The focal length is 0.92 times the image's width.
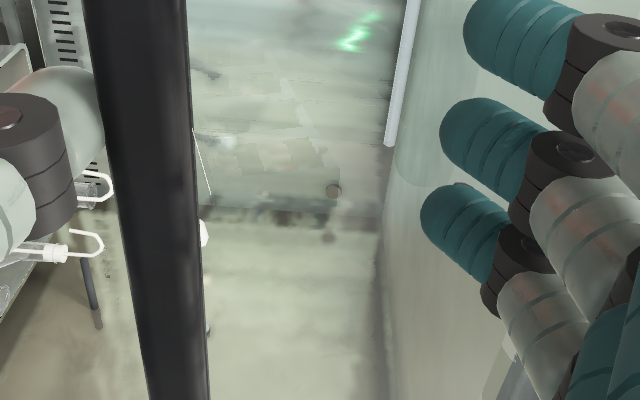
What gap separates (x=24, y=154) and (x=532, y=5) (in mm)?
142

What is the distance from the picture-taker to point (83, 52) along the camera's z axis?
2.900ft

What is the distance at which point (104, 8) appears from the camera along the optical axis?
15.8 centimetres

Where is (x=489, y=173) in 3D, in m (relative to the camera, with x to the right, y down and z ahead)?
(0.053, -0.008, 0.186)

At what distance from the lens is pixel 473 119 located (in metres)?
0.190

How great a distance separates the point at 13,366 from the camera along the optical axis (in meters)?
0.763

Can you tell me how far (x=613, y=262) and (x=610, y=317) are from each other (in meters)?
0.018

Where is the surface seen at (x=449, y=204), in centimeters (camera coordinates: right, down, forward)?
(4.7, 0.2, 21.3)

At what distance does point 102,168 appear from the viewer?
1013 millimetres

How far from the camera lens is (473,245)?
0.668ft

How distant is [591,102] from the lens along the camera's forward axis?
0.141 meters

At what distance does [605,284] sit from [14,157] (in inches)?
5.86

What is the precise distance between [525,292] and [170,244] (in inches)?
4.78

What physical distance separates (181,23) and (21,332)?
763 millimetres

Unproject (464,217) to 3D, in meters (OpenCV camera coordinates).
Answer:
(0.051, 0.006, 0.208)

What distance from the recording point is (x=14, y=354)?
2.550 feet

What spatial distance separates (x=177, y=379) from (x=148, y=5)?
166mm

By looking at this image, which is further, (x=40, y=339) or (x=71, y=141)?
(x=40, y=339)

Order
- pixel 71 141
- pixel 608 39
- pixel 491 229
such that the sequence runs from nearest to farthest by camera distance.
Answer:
pixel 608 39, pixel 71 141, pixel 491 229

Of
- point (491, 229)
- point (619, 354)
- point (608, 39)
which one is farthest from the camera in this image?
point (491, 229)

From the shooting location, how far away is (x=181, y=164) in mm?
194

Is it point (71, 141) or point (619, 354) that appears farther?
point (71, 141)

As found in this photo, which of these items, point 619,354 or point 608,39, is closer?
point 619,354
